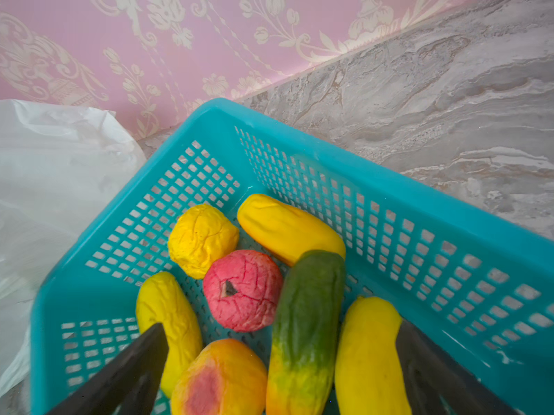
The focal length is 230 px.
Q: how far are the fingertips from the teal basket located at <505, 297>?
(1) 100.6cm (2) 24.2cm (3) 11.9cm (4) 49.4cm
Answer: 3
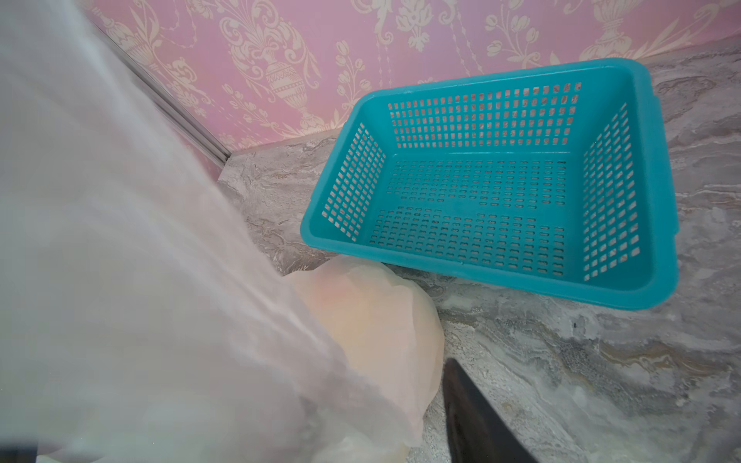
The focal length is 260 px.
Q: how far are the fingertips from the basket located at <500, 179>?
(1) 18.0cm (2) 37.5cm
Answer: 2
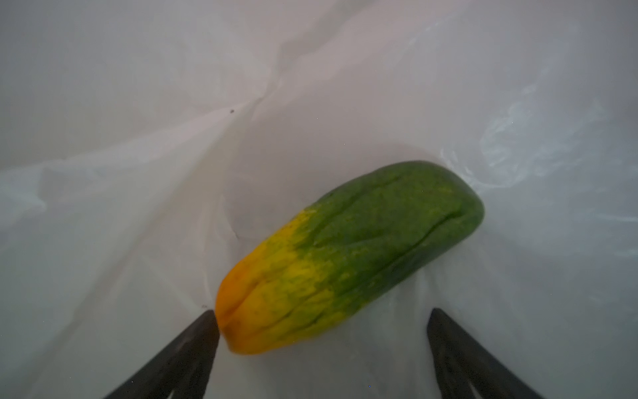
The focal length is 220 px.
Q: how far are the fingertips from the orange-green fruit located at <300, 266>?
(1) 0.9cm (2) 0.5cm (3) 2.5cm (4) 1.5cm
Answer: 3
